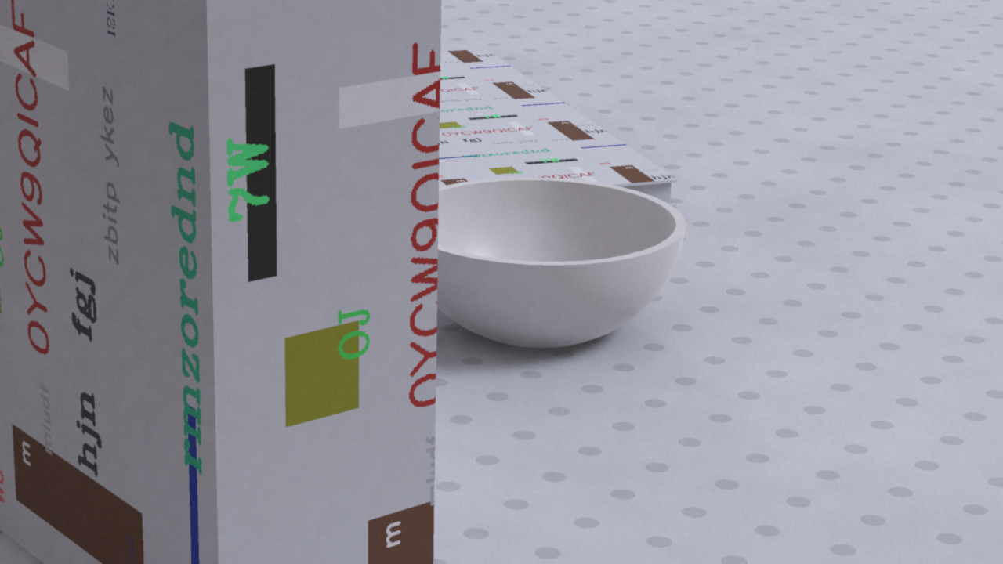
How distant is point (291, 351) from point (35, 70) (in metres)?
0.09

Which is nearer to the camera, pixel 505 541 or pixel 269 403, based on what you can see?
pixel 269 403

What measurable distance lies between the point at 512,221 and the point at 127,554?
250 mm

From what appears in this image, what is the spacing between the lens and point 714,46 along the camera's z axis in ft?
3.38

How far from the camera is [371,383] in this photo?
45.6cm

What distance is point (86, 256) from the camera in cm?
46.5

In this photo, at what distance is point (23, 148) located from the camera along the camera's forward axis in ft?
1.57

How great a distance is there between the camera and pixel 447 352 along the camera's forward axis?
25.52 inches

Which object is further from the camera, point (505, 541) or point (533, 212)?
point (533, 212)

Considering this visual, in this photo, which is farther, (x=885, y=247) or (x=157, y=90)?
(x=885, y=247)

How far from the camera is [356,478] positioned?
0.46 metres

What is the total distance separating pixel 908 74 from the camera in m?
0.99

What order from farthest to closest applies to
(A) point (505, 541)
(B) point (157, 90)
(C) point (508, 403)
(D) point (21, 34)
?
(C) point (508, 403) > (A) point (505, 541) > (D) point (21, 34) > (B) point (157, 90)

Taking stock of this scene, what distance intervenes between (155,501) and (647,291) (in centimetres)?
21.7

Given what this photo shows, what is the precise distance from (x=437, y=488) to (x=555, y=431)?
4.9 cm

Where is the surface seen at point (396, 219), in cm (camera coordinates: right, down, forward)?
(-2.1, -1.3, 44.9)

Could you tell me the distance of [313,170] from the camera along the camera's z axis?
1.419ft

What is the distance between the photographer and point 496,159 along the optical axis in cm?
80.5

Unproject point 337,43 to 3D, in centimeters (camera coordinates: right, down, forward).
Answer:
(-3.2, -4.6, 42.8)

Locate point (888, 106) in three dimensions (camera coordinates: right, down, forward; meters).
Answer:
(0.163, -0.074, 0.933)

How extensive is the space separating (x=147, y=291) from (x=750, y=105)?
51.9 cm

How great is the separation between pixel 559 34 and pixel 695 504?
52.3 cm

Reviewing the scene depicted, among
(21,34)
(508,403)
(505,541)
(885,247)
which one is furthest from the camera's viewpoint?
(885,247)
